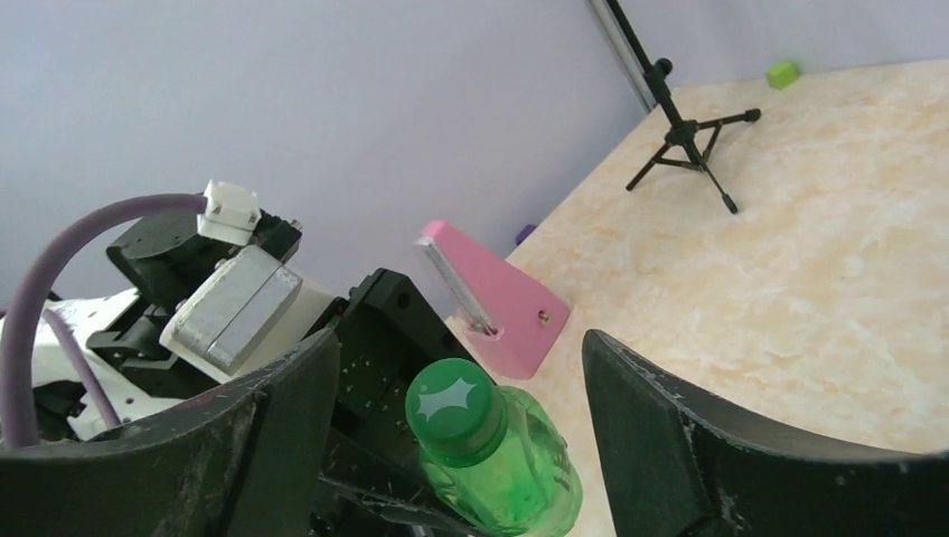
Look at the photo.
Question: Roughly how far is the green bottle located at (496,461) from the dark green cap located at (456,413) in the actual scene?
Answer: 3.0 cm

